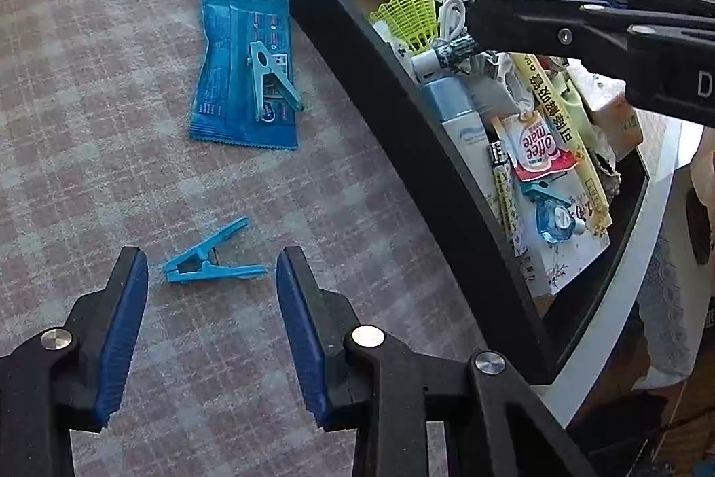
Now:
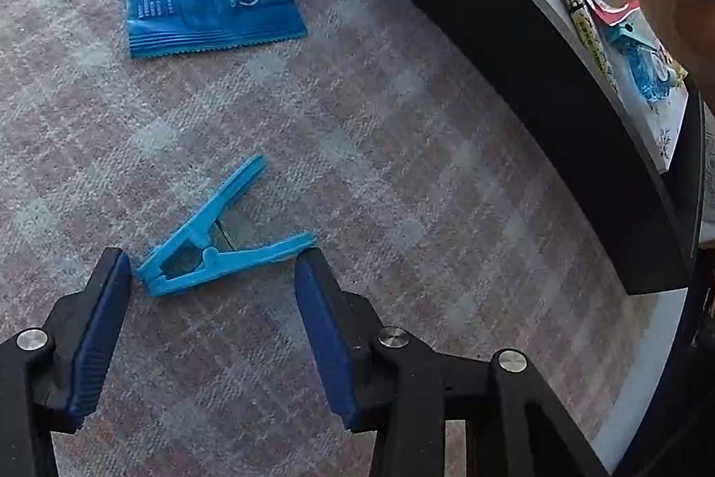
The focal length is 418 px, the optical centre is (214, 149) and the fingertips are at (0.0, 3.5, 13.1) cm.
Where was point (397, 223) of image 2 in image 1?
[319, 273]
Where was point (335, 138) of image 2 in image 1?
[295, 215]
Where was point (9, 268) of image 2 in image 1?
[85, 237]
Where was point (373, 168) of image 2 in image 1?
[313, 238]
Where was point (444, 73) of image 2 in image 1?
[382, 192]
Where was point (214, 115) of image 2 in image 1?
[228, 184]
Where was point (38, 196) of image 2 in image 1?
[115, 201]
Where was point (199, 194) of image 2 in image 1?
[208, 226]
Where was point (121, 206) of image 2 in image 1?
[162, 220]
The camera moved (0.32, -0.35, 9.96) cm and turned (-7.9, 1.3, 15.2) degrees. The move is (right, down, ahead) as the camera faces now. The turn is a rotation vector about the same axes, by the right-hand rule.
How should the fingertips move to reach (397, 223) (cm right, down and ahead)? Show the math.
Match in image 1: (319, 273)
Lens distortion: large, but it has little effect on this depth
Corrected for the turn = (319, 273) rotated by (7.9, -1.3, -15.2) degrees = (327, 183)
Parallax in x = 327 - 397 = -70 px
Pixels from centre = 327 - 214 = 113 px
Depth = (focal length * move right - pixels from centre * move ahead) / parallax = (418 * 0.32 - 113 * 9.96) / (-70) = (133.76 - 1125.48) / (-70) = -991.72 / (-70) = 14.2 cm
Right of the camera ~ 6.8 cm
Down from the camera ~ 2.8 cm
Offset = (right, down, depth) - fingertips = (6.8, 2.8, 14.2) - (0.0, 3.5, 13.1) = (6.8, -0.7, 1.1) cm
Between the fingers? no
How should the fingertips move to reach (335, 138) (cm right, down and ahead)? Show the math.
Match in image 1: (295, 215)
Lens distortion: small
Corrected for the turn = (295, 215) rotated by (7.9, -1.3, -15.2) degrees = (291, 135)
Parallax in x = 291 - 335 = -44 px
Pixels from centre = 291 - 214 = 77 px
Depth = (focal length * move right - pixels from centre * move ahead) / parallax = (418 * 0.32 - 77 * 9.96) / (-44) = (133.76 - 766.92) / (-44) = -633.16 / (-44) = 14.4 cm
Right of the camera = (x - centre x) * depth / focal length = (335 - 214) * 14.4 / 418 = 4.2 cm
Down from the camera = (y - centre y) * depth / focal length = (138 - 149) * 14.4 / 418 = -0.4 cm
Offset = (right, down, depth) - fingertips = (4.2, -0.4, 14.4) - (0.0, 3.5, 13.1) = (4.2, -3.9, 1.3) cm
Between the fingers? no
